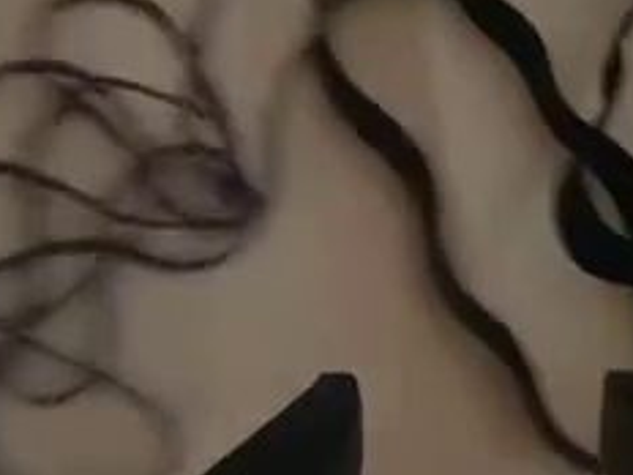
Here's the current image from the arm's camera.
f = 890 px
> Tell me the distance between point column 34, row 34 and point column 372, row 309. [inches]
Around 4.1 inches, point to point.
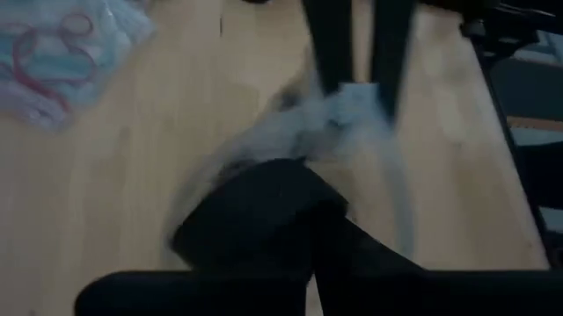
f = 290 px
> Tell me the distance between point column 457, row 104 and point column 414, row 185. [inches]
Around 6.5 inches, point to point.
